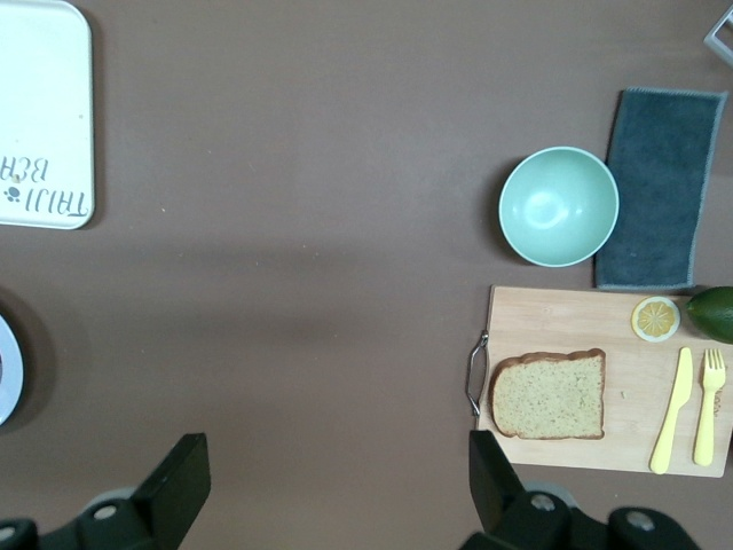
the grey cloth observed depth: 52.1 cm
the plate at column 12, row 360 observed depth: 56.5 cm
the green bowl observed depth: 53.2 cm
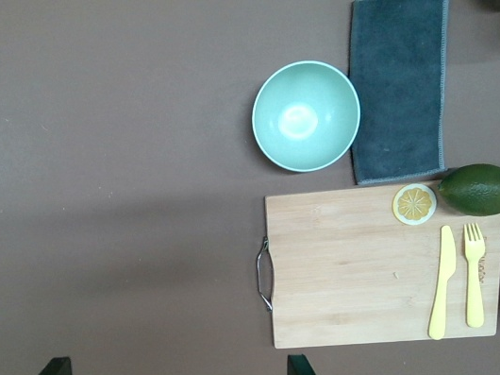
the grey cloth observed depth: 47.0 cm
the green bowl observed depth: 48.8 cm
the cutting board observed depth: 52.7 cm
